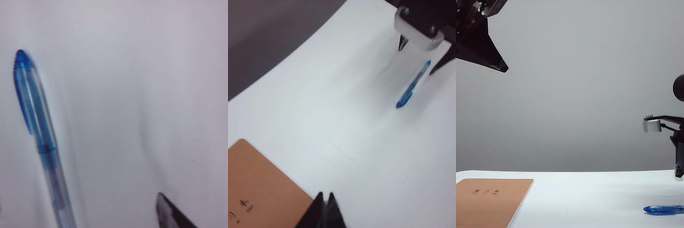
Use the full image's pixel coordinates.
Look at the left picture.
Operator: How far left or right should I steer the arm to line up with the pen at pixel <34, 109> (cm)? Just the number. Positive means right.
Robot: -3.1
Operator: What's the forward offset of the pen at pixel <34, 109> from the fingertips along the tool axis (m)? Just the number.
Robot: 0.064
